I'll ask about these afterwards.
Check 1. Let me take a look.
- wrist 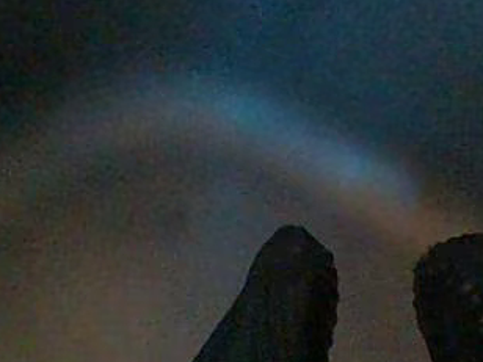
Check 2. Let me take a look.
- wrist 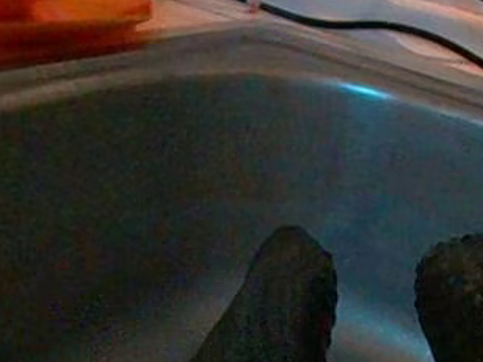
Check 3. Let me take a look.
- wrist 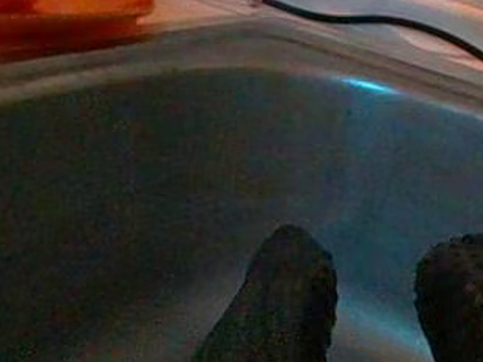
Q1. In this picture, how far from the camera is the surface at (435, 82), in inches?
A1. 14.4in.

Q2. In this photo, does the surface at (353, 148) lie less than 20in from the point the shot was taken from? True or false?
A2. True.

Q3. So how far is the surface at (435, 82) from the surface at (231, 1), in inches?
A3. 7.7in.

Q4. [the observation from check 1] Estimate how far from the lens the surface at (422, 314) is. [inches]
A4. 3.5in.

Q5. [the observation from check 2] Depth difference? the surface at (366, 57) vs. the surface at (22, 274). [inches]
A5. 4.0in.

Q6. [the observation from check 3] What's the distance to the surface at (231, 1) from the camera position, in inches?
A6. 19.6in.

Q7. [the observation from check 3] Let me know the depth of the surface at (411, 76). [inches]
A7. 14.7in.

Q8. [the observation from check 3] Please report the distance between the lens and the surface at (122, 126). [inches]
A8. 12.8in.

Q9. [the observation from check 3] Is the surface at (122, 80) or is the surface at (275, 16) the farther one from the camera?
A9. The surface at (275, 16).

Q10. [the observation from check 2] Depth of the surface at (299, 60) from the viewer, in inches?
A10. 15.6in.

